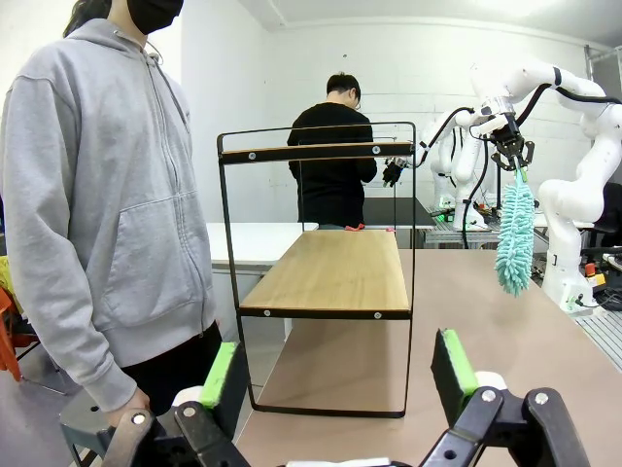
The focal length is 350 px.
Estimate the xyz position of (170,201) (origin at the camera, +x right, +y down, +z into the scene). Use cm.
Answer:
(-24.2, -6.4, 57.0)

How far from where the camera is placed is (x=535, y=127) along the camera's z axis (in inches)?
125.26

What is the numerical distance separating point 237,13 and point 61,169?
114.59 inches

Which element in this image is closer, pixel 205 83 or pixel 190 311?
pixel 190 311

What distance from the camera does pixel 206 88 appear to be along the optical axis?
85.79 inches

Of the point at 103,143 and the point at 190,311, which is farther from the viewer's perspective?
the point at 190,311

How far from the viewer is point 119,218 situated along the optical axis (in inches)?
18.92

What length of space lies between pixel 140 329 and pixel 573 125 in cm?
439.4

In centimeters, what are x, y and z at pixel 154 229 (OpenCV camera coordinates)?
(-25.1, -1.6, 52.6)

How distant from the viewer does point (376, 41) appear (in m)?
3.25

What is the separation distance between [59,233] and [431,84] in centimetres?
366.0

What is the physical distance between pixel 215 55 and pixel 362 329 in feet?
7.64

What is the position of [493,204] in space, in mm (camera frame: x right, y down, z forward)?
(1383, -260, 2435)

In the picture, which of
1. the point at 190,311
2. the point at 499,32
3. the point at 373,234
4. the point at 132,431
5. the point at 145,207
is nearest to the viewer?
the point at 132,431

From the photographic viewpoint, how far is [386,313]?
377mm

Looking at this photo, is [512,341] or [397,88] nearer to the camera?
[512,341]

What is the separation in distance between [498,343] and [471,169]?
1.61 metres

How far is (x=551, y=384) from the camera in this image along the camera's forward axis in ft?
1.37

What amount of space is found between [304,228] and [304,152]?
1.26 meters

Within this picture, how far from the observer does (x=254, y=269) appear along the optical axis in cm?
114.2

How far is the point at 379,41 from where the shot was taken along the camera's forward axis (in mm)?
3246

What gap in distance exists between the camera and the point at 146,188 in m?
0.52

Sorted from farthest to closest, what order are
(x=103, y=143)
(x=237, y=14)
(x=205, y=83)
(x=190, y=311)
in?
1. (x=237, y=14)
2. (x=205, y=83)
3. (x=190, y=311)
4. (x=103, y=143)
